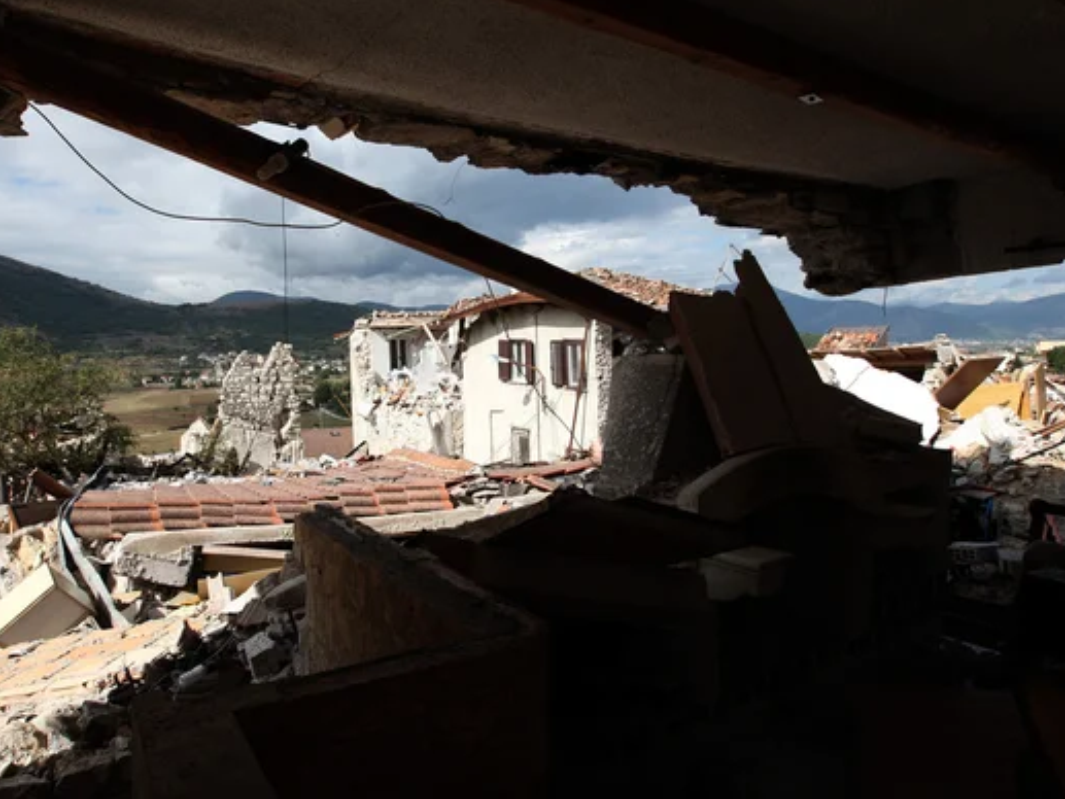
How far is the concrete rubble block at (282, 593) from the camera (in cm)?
544.9
